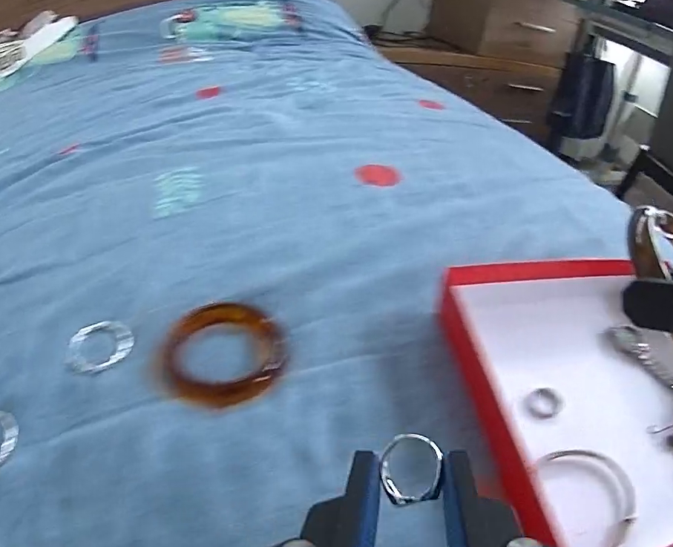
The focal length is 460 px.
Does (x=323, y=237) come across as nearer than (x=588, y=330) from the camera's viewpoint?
No

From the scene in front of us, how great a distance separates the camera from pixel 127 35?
102.4cm

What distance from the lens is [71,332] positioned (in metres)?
0.27

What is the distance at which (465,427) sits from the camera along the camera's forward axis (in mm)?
233

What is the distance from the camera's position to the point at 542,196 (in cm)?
44.5

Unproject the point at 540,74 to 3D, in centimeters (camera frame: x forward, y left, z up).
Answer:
(159.5, -77.7, 83.9)

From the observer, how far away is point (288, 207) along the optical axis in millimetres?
403

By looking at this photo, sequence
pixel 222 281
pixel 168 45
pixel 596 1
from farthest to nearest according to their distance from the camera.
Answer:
1. pixel 596 1
2. pixel 168 45
3. pixel 222 281

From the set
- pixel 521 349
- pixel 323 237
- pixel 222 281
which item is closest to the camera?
pixel 521 349

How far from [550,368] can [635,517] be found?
11.4 centimetres

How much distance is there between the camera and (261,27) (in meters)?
1.09

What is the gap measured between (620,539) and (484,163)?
0.43m

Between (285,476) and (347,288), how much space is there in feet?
0.48

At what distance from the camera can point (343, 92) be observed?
70.4 cm

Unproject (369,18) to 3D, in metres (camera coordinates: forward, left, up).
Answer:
(1.662, -0.092, 1.052)

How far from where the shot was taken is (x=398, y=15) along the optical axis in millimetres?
1689

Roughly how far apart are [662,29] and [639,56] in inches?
23.66

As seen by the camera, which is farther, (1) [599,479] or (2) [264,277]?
(2) [264,277]

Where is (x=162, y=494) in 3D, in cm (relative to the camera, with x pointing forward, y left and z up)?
(19.5, 9.0, -10.4)

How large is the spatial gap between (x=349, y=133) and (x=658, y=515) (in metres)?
0.52

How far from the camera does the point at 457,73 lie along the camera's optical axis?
60.05 inches

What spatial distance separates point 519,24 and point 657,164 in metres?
0.88

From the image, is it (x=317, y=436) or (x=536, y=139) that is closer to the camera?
(x=317, y=436)
